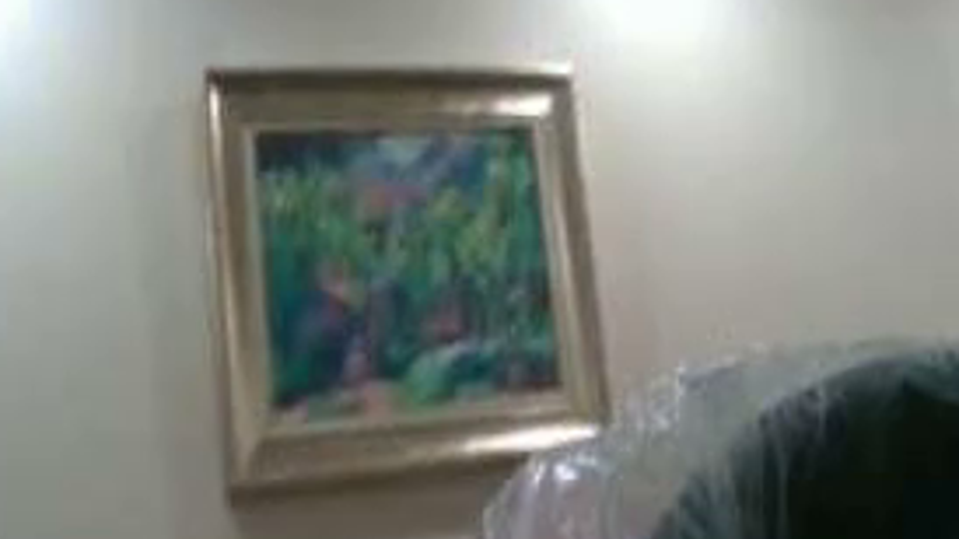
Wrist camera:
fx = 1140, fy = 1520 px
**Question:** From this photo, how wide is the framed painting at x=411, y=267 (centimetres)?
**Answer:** Somewhere near 76.4 cm.

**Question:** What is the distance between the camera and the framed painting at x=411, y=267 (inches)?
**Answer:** The depth is 92.0 in.

